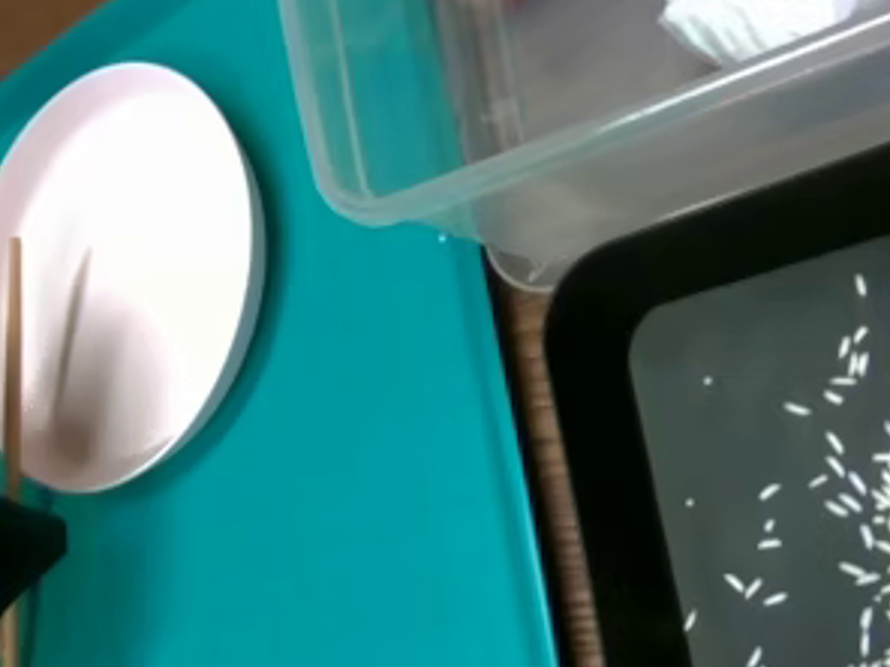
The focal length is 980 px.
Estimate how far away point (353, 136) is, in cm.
24.2
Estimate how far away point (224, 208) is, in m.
0.39
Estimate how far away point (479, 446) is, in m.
0.33
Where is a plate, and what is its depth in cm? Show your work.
Position in the image: (127, 187)
Edge pixels: (114, 67), (114, 485)
Apparent span = 485 − 67 = 418 px
Actual span ≈ 18.4 cm
Distance from the camera = focal length × actual span ÷ apparent span = 980 × 18.4 ÷ 418 = 43.1 cm
